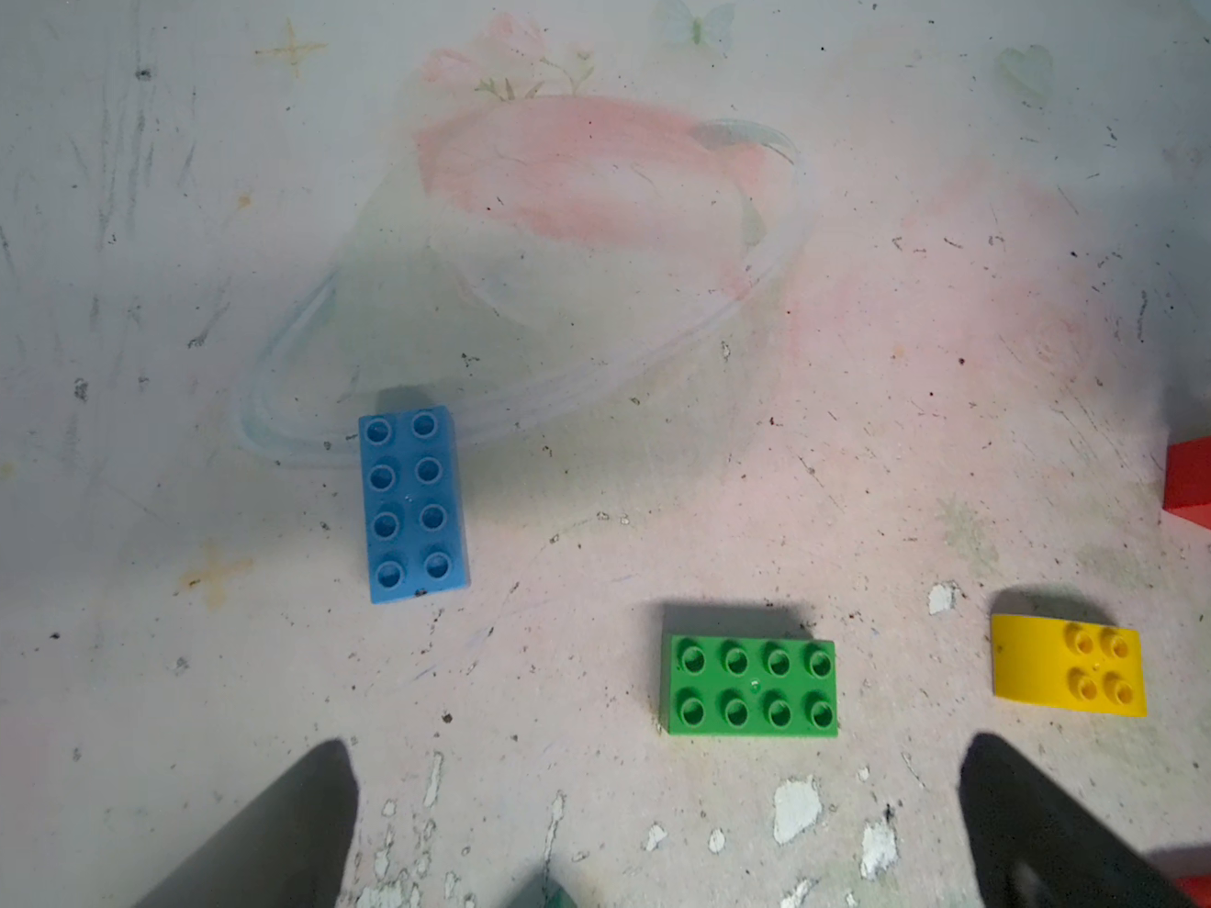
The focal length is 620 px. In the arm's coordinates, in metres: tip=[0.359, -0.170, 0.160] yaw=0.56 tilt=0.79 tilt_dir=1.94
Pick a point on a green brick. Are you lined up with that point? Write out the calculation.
Green brick: pixel (741, 684)
Where the gripper would land, going straight down: (586, 659)
Error right in the picture ≈ 0.055 m
Error up in the picture ≈ -0.007 m
Picture right, in the arm's axes = (cos(yaw), sin(yaw)) = (cos(0.56), sin(0.56)) = (0.847, 0.531)
Picture up, in the arm's axes = (-sin(yaw), cos(yaw)) = (-0.531, 0.847)
Move = error right * picture right + error up * picture up = 0.055 * (0.847, 0.531) + (-0.007) * (-0.531, 0.847) = (0.050, 0.023) m
Goal = tip + move = (0.359, -0.170) + (0.050, 0.023) = (0.409, -0.147) m
Length of the move = sqrt(0.050^2 + 0.023^2) = 0.055 m
Lined up (within 0.02 m)? 0.055 >= 0.02, so no
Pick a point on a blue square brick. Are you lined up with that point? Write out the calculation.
Blue square brick: pixel (416, 557)
Where the gripper would land, going straight down: (586, 659)
Error right in the picture ≈ -0.062 m
Error up in the picture ≈ 0.034 m
Picture right, in the arm's axes = (cos(yaw), sin(yaw)) = (cos(0.56), sin(0.56)) = (0.847, 0.531)
Picture up, in the arm's axes = (-sin(yaw), cos(yaw)) = (-0.531, 0.847)
Move = error right * picture right + error up * picture up = -0.062 * (0.847, 0.531) + 0.034 * (-0.531, 0.847) = (-0.071, -0.004) m
Goal = tip + move = (0.359, -0.170) + (-0.071, -0.004) = (0.288, -0.174) m
Length of the move = sqrt((-0.071)^2 + (-0.004)^2) = 0.071 m
Lined up (within 0.02 m)? 0.071 >= 0.02, so no
